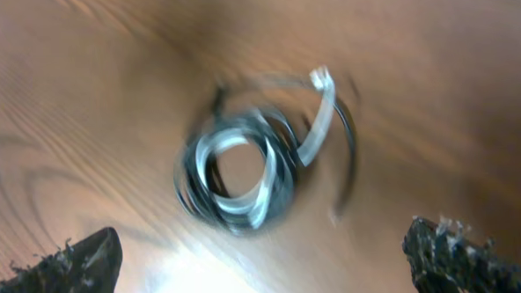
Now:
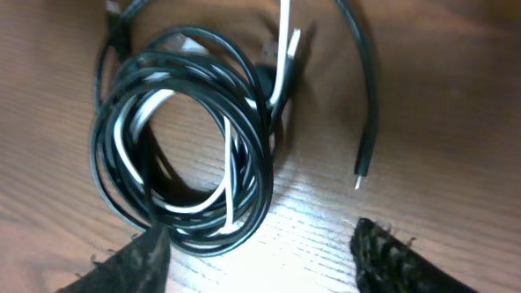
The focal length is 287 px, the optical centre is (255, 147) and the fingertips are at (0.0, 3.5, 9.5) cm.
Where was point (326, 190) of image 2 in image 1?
[313, 223]
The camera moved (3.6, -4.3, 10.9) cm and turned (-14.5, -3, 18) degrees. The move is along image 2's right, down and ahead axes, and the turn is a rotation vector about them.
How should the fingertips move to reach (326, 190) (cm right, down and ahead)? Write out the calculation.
Same point in image 1: (313, 223)
Lens distortion: small
Corrected for the turn = (313, 223) rotated by (14.5, 3, -18) degrees = (336, 127)
Shift in y = 127 - 190 = -63 px
Pixels from centre = 127 - 147 = -20 px
Depth = (focal length · move down - pixels from centre · move ahead) / shift = (287 · (-4.3) - (-20) · 10.9) / (-63) = (-1234.1 - (-218)) / (-63) = -1016.1 / (-63) = 16.1 cm
Right of the camera = (x - centre x) · depth / focal length = (326 - 255) · 16.1 / 287 = 4.0 cm
Down from the camera = (y - centre y) · depth / focal length = (190 - 147) · 16.1 / 287 = 2.4 cm
Offset = (right, down, depth) - fingertips = (4.0, 2.4, 16.1) - (0.0, 3.5, 9.5) = (4.0, -1.1, 6.6) cm
Between the fingers? no
